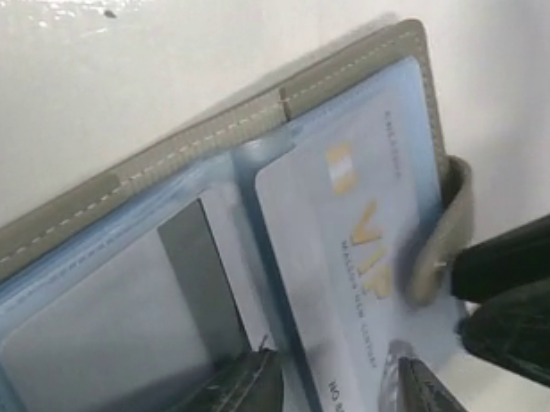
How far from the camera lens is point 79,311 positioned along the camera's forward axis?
12.3cm

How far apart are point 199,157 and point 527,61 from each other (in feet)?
0.54

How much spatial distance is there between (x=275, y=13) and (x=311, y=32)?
0.041 feet

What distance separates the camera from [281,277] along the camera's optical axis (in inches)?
6.05

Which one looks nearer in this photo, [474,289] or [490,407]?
[474,289]

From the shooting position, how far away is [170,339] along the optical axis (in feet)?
0.45

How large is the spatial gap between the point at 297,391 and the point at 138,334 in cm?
4.8

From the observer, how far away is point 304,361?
0.16m

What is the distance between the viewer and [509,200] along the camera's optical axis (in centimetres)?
26.1

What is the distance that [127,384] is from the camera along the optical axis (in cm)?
13.0

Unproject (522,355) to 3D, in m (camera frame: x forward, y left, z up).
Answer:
(0.167, -0.062, -0.037)

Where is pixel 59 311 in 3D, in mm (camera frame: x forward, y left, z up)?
(120, 36, -18)

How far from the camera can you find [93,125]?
5.16 inches

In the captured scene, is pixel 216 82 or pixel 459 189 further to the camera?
pixel 459 189

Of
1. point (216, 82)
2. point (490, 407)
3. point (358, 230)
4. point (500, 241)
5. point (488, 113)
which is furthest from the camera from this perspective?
point (490, 407)

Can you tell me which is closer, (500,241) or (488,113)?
(500,241)

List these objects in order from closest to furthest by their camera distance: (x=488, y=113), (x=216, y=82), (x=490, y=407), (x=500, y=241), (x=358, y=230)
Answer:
(x=216, y=82), (x=358, y=230), (x=500, y=241), (x=488, y=113), (x=490, y=407)

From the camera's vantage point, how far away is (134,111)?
13.7cm

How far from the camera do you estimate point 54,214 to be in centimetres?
12.5

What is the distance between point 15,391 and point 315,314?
7.0 centimetres

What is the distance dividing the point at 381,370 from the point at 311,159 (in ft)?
0.21

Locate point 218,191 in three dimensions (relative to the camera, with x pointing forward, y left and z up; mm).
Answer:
(145, 11, 3)

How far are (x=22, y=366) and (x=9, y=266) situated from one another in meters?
0.02
